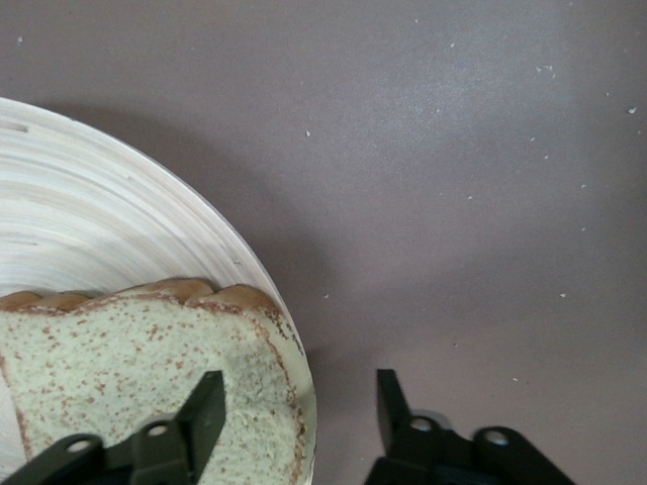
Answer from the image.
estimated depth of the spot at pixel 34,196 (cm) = 17.5
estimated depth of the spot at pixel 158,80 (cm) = 19.8
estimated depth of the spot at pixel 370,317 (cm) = 21.9
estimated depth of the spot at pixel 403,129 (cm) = 20.8
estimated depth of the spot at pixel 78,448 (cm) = 10.2
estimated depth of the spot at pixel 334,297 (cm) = 21.7
